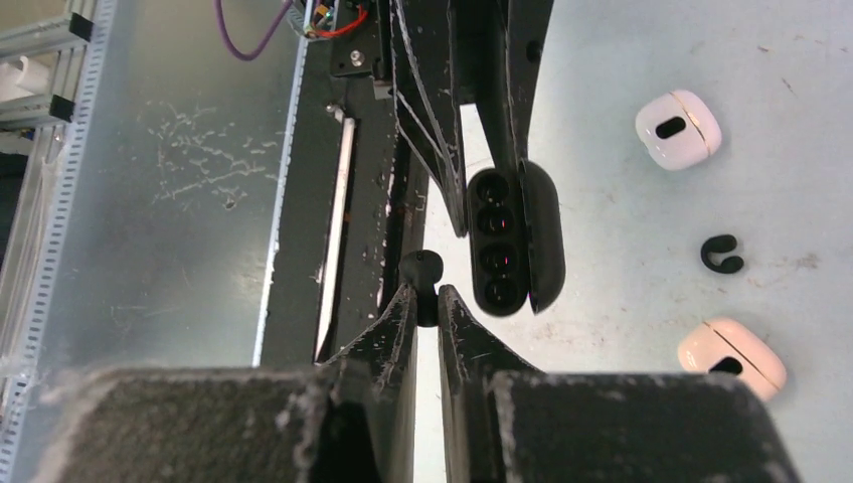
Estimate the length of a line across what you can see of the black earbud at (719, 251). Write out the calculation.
True size ≈ 2.5 cm
Edge pixels: (714, 236), (727, 273)
Apparent size = √((727 − 714)² + (273 − 236)²) = 39 px
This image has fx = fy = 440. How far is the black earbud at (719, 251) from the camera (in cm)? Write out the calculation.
Distance from the camera = focal length × true size / apparent size = 440 × 2.5 / 39 = 28.2 cm
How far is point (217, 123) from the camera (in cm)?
48.4
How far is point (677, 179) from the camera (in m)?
0.309
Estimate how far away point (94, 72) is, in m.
0.595
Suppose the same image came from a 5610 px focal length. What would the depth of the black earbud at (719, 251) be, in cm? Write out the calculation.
Distance from the camera = focal length × true size / apparent size = 5610 × 2.5 / 39 = 359.6 cm
